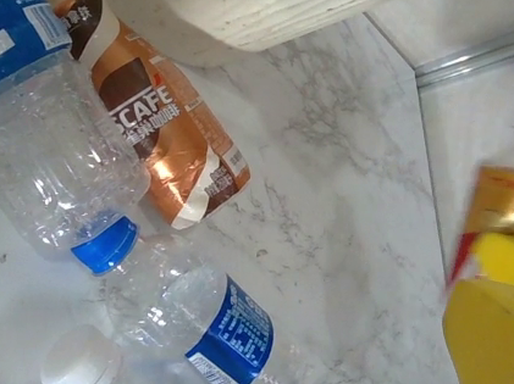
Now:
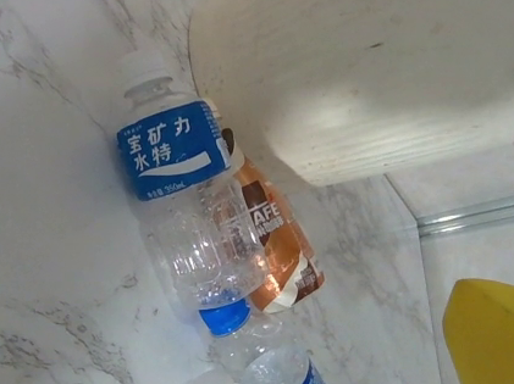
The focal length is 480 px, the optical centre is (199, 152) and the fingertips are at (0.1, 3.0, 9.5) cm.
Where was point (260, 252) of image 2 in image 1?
[135, 162]
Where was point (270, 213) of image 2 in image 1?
[157, 102]
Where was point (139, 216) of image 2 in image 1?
out of view
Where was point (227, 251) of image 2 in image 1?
[78, 171]
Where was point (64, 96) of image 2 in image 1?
out of view
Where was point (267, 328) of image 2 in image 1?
[164, 254]
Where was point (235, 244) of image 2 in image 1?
[89, 159]
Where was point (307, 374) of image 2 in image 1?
[222, 305]
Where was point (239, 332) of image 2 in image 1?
[126, 264]
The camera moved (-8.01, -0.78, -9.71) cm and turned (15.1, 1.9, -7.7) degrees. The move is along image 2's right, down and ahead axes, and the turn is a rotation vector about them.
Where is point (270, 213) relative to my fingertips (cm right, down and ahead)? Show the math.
Same point in image 1: (157, 102)
Lens distortion: small
Without the rotation = (157, 102) rotated by (-15.1, -1.9, 7.7) degrees = (139, 223)
Shift in x = 139 − 270 = -131 px
Pixels from centre = 139 − 199 = -60 px
Depth = (focal length × move right − pixels from centre × move ahead) ÷ shift = (480 × (-8.01) − (-60) × (-9.71)) ÷ (-131) = (-3844.8 − 582.6) ÷ (-131) = -4427.4 ÷ (-131) = 33.8 cm
Right of the camera = (x − centre x) × depth ÷ focal length = (270 − 199) × 33.8 ÷ 480 = 5.0 cm
Down from the camera = (y − centre y) × depth ÷ focal length = (213 − 152) × 33.8 ÷ 480 = 4.3 cm
From the fingertips = (right, down, depth) − fingertips = (5.0, 4.3, 33.8) − (0.1, 3.0, 9.5) = (4.9, 1.3, 24.3) cm
Between the fingers? no
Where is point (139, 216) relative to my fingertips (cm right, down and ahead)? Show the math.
Same point in image 1: out of view, so can't triangulate
Estimated depth ≈ 31.0 cm
Right of the camera = (x − centre x) × depth ÷ focal length = (139 − 199) × 31.0 ÷ 480 = -3.9 cm
Down from the camera = (y − centre y) × depth ÷ focal length = (216 − 152) × 31.0 ÷ 480 = 4.1 cm
From the fingertips = (right, down, depth) − fingertips = (-3.9, 4.1, 31.0) − (0.1, 3.0, 9.5) = (-4.0, 1.1, 21.5) cm
Between the fingers? no
